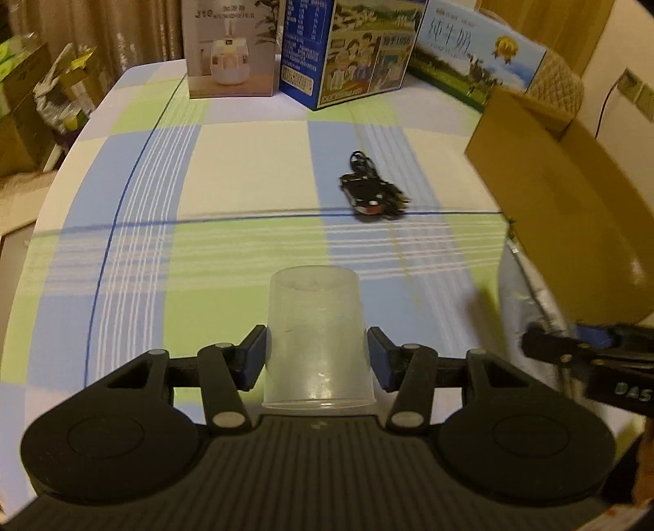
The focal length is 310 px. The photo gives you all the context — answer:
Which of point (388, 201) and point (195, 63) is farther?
point (195, 63)

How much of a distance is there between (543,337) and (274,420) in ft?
0.57

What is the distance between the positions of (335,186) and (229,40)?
10.35 inches

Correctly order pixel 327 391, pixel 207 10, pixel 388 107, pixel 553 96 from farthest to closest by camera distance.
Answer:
pixel 553 96 → pixel 388 107 → pixel 207 10 → pixel 327 391

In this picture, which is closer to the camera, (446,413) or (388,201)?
(446,413)

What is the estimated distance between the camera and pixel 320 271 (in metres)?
0.15

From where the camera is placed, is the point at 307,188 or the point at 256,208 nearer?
the point at 256,208

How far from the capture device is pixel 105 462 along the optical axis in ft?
0.12

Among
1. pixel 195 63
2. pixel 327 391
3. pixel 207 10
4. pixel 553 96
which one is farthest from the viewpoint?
pixel 553 96

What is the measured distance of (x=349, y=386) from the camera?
12.0cm

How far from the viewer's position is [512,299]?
172 mm

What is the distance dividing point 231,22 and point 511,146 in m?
0.40

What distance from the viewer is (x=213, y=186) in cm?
30.5

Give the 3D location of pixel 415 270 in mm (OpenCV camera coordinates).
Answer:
(92, 11, 281)

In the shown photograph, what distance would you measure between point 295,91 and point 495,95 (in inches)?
11.37

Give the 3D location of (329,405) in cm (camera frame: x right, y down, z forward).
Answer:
(0.4, 6.0, 11.5)

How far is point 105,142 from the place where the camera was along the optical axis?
0.33 metres

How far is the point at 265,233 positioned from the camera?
28.2 cm

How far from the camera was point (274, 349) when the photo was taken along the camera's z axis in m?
0.13

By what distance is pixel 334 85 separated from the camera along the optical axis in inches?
15.40

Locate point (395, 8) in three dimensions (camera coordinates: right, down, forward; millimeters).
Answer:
(114, -371, 328)

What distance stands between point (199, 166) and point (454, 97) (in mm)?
525
